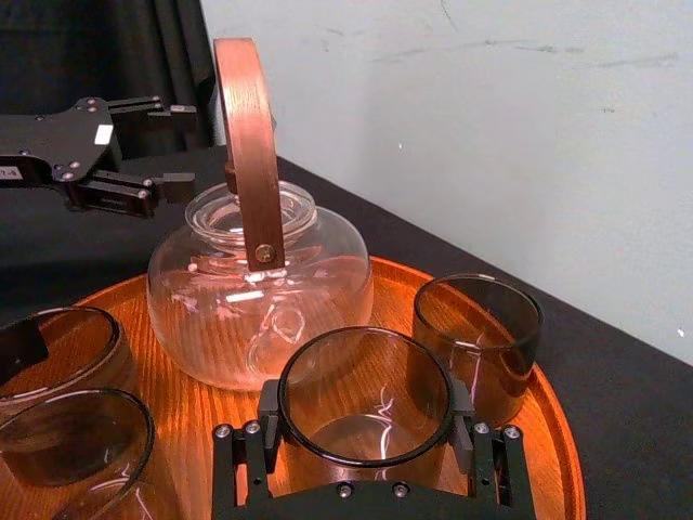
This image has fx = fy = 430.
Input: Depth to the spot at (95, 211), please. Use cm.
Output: 51.7
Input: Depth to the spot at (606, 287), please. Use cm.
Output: 31.5
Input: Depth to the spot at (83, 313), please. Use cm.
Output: 23.8
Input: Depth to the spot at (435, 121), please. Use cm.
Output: 40.9
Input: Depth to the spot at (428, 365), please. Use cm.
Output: 18.0
